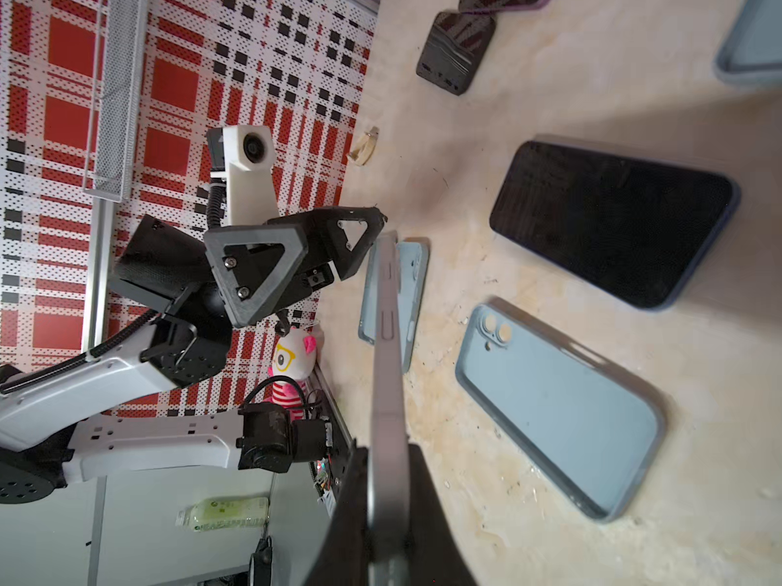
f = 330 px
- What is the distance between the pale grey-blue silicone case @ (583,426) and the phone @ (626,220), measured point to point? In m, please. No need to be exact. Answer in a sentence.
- Taking depth into account, the pale grey-blue silicone case @ (583,426) and the phone @ (626,220) are 0.12 m apart.
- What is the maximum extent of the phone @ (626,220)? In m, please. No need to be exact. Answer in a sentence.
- The object referred to as the phone @ (626,220) is roughly 0.15 m long.
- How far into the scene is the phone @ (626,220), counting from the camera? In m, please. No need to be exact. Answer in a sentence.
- The distance from the camera to the phone @ (626,220) comes out to 0.19 m.
